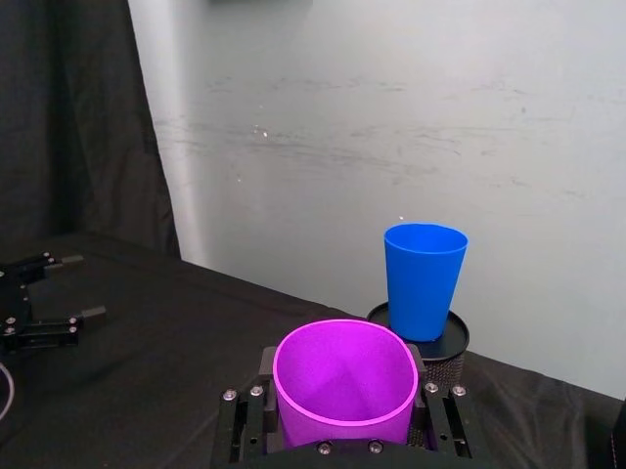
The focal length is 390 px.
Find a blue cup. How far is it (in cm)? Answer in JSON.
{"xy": [424, 253], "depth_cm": 27.0}
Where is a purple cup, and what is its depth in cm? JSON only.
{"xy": [344, 371], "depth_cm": 16.5}
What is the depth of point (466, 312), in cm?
74.6
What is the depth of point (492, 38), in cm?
57.7
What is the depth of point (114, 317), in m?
0.510
